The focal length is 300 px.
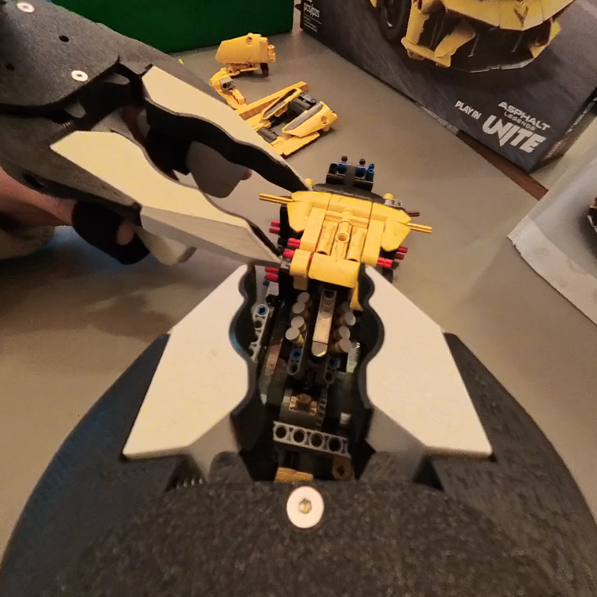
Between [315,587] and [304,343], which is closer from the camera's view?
[315,587]

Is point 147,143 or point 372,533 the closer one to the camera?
point 372,533

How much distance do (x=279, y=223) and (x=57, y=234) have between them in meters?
0.196

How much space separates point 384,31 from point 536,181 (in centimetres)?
23.5

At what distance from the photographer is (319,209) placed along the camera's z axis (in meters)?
0.163

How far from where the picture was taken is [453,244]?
0.244 meters

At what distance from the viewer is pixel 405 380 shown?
76 millimetres

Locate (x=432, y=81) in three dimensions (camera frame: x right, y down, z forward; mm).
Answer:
(144, -231, 317)

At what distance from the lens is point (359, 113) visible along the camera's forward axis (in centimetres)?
33.9

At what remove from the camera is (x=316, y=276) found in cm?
14.8

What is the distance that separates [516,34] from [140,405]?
14.43 inches

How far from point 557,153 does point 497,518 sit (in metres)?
0.368

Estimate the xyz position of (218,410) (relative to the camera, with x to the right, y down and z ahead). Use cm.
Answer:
(-1.8, 2.6, 7.0)

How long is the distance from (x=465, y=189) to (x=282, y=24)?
367mm

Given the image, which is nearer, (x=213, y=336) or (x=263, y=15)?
(x=213, y=336)

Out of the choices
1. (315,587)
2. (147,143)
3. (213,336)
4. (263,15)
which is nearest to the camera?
(315,587)

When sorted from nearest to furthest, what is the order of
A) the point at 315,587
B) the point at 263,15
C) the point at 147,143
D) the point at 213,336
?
the point at 315,587 < the point at 213,336 < the point at 147,143 < the point at 263,15

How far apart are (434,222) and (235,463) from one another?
25.5 centimetres

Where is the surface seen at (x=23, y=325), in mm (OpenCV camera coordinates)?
(-184, 19, 211)

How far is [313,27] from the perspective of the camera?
1.365 feet

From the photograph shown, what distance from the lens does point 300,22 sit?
431mm

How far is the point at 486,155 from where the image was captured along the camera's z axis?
0.987 feet

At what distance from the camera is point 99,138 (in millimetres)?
132
